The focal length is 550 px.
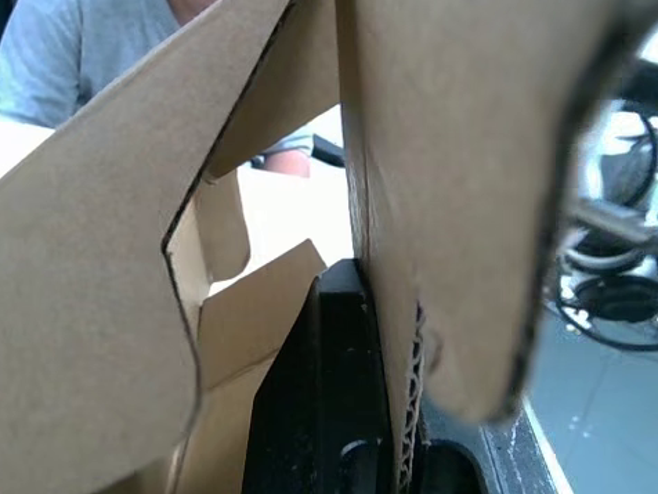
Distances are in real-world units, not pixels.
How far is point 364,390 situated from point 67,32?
2.725ft

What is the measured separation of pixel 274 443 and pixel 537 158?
0.129ft

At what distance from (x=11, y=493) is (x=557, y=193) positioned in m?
0.066

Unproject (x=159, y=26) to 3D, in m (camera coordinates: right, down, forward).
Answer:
(-0.238, -0.309, 0.746)

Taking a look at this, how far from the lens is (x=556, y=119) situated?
4.3 cm

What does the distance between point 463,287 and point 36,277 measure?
4.7cm

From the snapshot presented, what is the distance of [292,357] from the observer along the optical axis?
0.068 meters

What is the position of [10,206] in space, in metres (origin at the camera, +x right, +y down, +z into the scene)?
(-0.038, -0.005, 0.064)

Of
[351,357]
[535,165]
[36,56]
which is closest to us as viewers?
[535,165]

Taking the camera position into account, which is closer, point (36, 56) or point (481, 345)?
point (481, 345)

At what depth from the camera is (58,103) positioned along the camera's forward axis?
0.754 meters

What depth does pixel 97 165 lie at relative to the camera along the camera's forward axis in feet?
0.194

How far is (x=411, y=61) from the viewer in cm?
6.1

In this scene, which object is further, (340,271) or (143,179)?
(340,271)

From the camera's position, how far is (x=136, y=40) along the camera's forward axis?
2.445 ft

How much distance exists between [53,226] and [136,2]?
79.3cm

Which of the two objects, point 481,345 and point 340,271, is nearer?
point 481,345

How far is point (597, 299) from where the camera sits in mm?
359

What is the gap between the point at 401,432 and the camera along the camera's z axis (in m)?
0.061

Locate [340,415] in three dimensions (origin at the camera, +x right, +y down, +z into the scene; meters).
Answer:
(0.001, 0.019, 0.062)

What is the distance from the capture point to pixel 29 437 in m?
0.061

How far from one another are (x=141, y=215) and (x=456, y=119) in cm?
3.4

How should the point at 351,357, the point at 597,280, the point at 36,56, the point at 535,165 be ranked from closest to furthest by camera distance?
the point at 535,165
the point at 351,357
the point at 597,280
the point at 36,56
